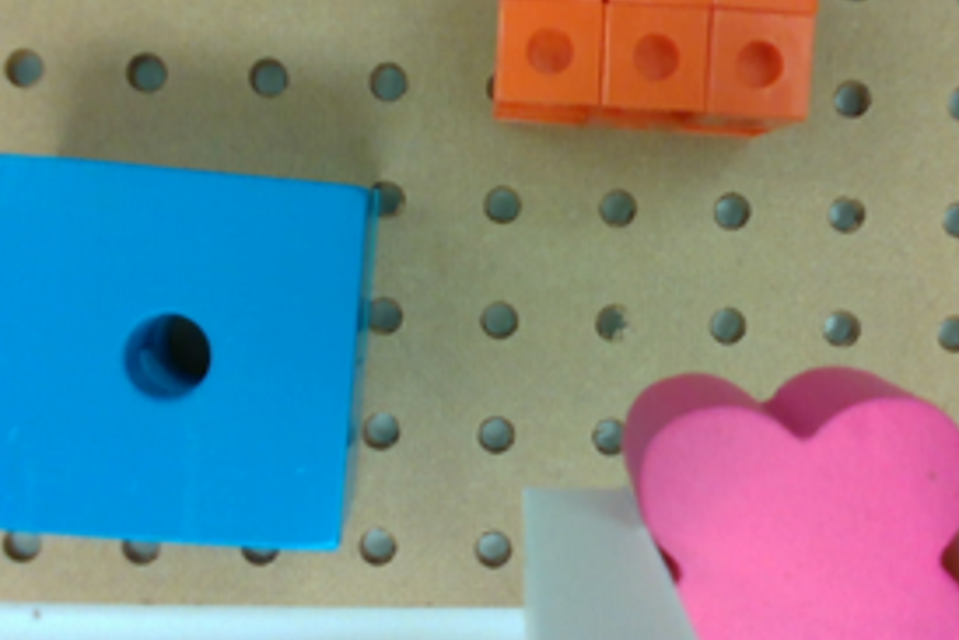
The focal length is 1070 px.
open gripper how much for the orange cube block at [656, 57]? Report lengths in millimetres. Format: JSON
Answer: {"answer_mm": 17}
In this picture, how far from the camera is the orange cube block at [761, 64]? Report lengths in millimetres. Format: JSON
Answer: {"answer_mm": 195}
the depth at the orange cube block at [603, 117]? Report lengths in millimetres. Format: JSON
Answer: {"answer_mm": 209}
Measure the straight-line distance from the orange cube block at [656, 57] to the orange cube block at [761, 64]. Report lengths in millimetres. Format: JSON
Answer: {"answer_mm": 19}
